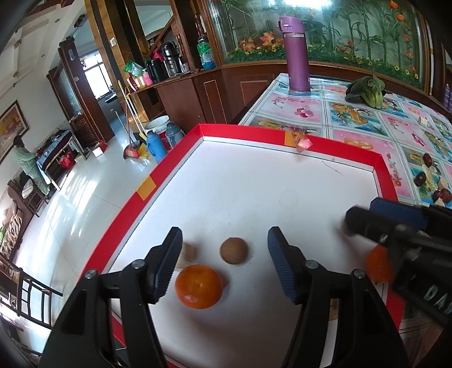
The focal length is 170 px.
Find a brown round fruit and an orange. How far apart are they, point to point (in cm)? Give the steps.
Brown round fruit: at (234, 250), depth ≈ 11.5 cm
Orange: at (198, 286), depth ≈ 9.6 cm
Offset in the image plane ≈ 3.0 cm
Depth offset = 11.5 − 9.6 = 1.9 cm
Distance = √(offset in the image plane² + depth offset²) = √(3.0² + 1.9²) = 3.6 cm
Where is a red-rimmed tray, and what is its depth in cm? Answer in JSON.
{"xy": [147, 188], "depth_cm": 18.0}
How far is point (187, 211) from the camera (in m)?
0.174
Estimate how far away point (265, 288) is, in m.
0.110
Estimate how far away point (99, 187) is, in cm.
169.0
